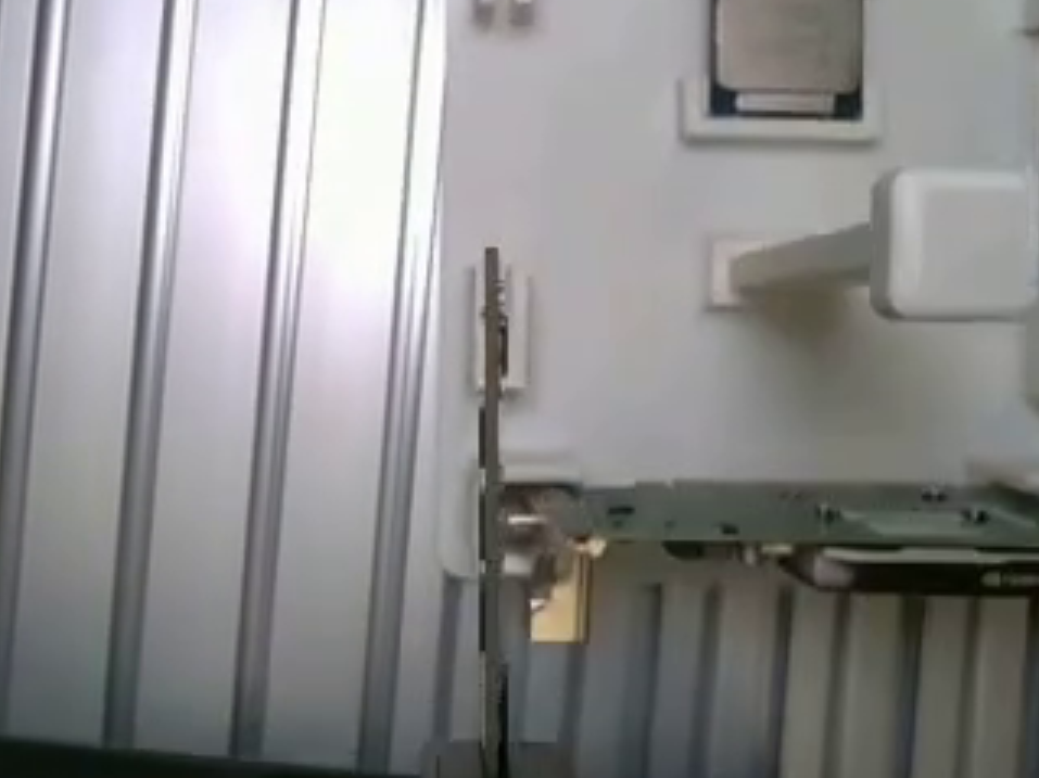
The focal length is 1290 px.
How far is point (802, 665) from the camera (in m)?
0.388
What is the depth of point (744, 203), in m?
0.380
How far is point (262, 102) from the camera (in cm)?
39.3
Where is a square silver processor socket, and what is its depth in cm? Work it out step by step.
Position in the image: (786, 1)
Edge pixels: (714, 29), (861, 29)
Apparent span = 861 − 714 = 147 px
Actual span ≈ 4.3 cm
Distance from the camera = focal length × actual span / apparent span = 1290 × 4.3 / 147 = 37.7 cm
